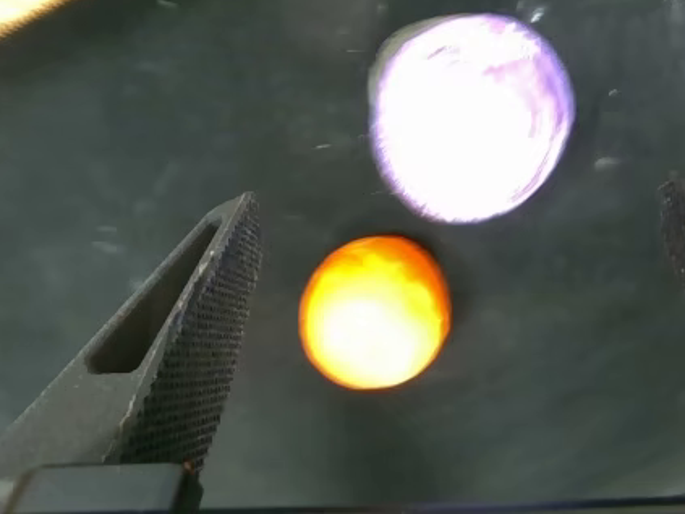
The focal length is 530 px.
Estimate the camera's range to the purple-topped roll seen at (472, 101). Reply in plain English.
I'd say 6.2 inches.
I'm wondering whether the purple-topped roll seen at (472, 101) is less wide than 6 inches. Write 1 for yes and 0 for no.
1
